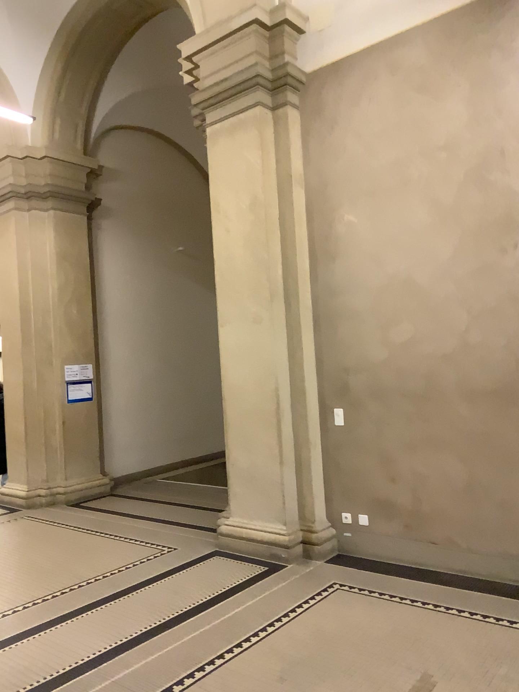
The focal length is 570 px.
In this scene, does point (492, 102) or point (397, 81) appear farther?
point (397, 81)

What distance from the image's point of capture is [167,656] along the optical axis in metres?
3.26

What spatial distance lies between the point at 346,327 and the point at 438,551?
1.90 metres

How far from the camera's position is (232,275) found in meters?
4.96

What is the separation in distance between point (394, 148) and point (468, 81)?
69 cm

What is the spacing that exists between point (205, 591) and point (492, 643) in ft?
6.31

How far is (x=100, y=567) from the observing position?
473cm

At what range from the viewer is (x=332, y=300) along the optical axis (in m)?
4.97

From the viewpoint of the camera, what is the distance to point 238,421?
497 centimetres

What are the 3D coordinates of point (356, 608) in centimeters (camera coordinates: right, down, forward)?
(64, 175, 373)

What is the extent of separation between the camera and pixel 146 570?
4621 millimetres

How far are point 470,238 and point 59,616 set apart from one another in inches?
154

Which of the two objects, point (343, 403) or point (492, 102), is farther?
point (343, 403)

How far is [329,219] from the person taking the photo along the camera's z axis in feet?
16.4

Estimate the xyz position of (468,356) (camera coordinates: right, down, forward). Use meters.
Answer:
(1.55, 0.14, 4.27)

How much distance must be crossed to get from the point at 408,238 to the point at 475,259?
57 centimetres

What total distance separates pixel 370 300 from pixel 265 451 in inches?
62.1

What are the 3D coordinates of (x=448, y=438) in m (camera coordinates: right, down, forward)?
(1.45, 0.76, 4.36)

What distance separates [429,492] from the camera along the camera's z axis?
14.6ft

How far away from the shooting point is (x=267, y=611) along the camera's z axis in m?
3.77
